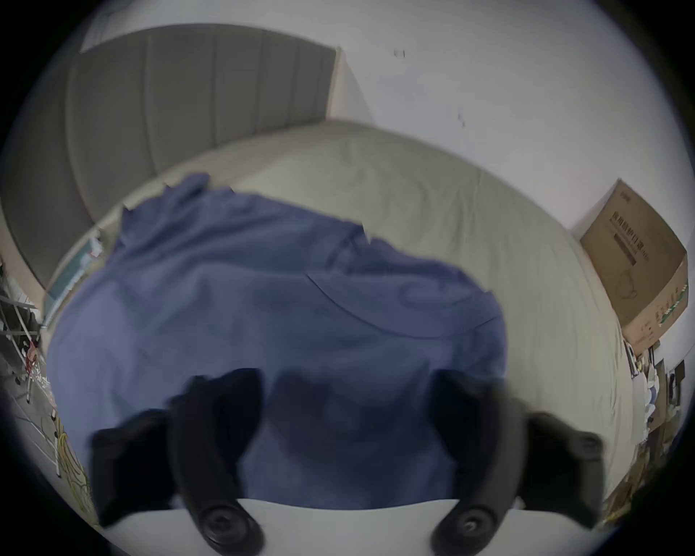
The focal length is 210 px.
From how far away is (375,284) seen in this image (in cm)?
17.4

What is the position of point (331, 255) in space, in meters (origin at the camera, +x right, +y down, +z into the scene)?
(-0.016, -0.022, 0.188)

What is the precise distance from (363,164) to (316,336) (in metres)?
0.337

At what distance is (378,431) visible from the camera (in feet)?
0.353

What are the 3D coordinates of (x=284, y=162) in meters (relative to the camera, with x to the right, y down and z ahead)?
(-0.111, -0.203, 0.311)

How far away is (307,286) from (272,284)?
2.9 cm

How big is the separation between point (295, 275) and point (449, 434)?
0.153 meters

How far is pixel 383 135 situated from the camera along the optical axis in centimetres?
60.2

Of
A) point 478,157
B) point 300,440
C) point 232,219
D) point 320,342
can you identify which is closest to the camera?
point 300,440

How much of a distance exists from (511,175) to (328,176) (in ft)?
2.978

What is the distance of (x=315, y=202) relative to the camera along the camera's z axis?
0.236 metres

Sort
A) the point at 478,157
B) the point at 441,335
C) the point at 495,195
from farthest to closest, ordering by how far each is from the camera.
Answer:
the point at 478,157 > the point at 495,195 > the point at 441,335

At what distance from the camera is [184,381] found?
0.325 ft

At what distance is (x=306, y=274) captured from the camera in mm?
171

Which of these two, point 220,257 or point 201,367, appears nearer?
point 201,367

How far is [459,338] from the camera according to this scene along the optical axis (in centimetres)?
15.9

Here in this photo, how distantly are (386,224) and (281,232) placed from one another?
11.6cm

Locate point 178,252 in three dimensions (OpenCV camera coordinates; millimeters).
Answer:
(-165, -25, 155)

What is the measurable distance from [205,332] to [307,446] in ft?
0.344

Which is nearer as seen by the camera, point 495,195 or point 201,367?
point 201,367

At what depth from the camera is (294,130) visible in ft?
1.643

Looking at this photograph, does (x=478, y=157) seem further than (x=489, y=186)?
Yes

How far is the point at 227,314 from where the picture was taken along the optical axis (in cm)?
13.5
